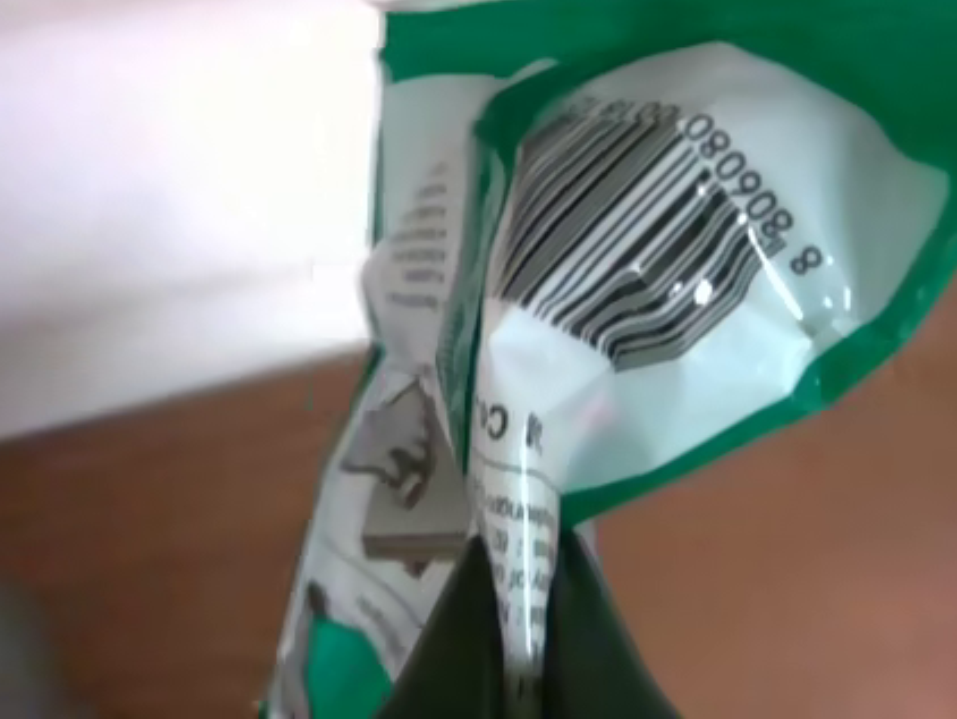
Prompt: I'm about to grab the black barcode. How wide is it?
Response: About 2.8 centimetres.

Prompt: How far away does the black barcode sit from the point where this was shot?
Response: About 8.7 centimetres.

